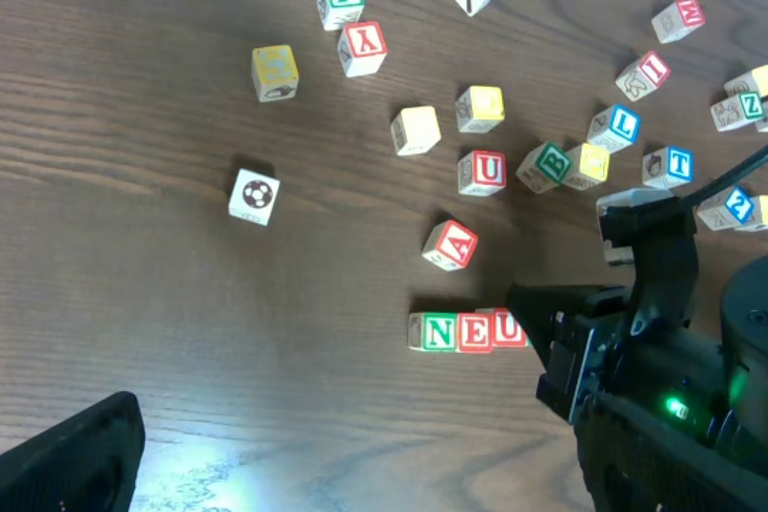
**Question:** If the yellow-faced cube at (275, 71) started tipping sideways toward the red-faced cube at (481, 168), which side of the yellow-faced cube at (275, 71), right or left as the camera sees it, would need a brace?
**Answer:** right

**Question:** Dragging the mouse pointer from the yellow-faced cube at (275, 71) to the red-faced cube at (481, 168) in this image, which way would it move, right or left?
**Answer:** right

